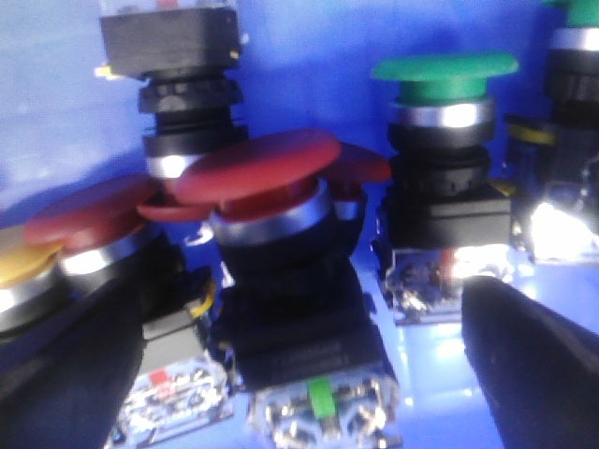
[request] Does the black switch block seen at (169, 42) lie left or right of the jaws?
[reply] Left
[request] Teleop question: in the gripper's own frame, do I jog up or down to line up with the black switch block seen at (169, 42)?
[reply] Up
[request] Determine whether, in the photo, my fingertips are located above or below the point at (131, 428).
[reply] Above
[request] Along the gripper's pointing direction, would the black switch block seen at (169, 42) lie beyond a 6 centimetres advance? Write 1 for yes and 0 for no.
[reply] 0
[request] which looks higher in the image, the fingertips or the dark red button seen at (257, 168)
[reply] The dark red button seen at (257, 168)
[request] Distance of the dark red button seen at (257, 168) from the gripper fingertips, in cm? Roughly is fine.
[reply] 5 centimetres
